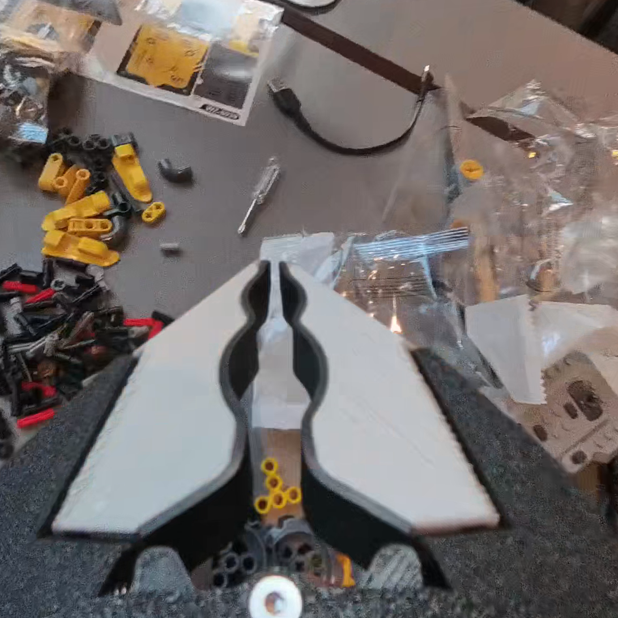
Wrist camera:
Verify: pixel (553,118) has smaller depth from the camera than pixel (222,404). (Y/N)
N
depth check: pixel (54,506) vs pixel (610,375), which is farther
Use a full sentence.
Depth comparison of pixel (54,506) and pixel (610,375): the farther is pixel (610,375).
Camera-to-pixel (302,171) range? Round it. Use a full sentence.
The distance from the camera to pixel (302,171) is 31 centimetres.
